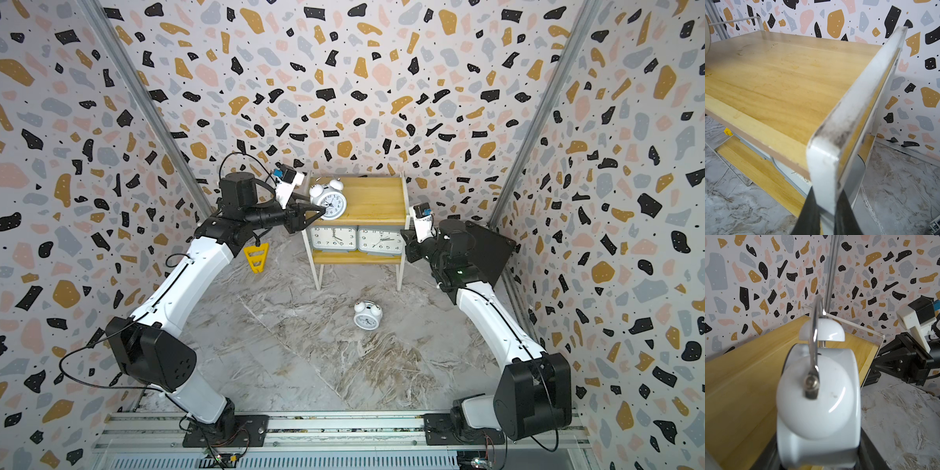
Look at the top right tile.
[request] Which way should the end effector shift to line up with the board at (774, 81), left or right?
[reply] left
